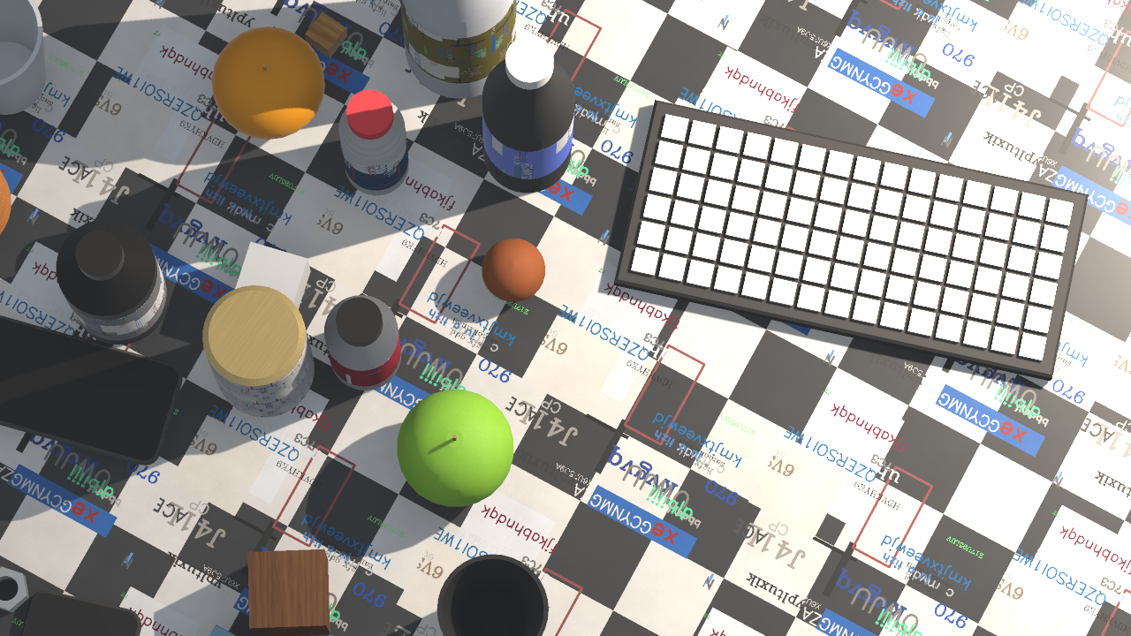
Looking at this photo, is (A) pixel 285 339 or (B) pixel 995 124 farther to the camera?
(B) pixel 995 124

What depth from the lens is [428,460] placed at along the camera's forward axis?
7.951 ft

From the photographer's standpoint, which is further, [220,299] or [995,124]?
[995,124]

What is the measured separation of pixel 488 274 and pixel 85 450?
0.294 metres

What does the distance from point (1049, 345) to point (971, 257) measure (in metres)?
0.079

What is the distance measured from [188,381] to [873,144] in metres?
0.492

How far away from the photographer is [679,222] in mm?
2509

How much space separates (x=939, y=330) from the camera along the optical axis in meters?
2.497

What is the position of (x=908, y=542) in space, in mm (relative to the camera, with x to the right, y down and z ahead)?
(229, 150, 2485)

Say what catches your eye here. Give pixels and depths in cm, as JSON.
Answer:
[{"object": "can", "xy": [259, 351], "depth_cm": 237.9}]

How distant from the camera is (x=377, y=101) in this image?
7.858ft

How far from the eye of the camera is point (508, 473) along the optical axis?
2.458 m

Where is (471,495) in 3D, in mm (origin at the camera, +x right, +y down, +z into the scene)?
(-62, 116, 2435)

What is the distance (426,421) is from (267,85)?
0.820ft

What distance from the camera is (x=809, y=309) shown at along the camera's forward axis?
8.199 ft

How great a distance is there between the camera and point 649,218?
8.239ft

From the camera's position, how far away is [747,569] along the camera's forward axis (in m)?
2.479
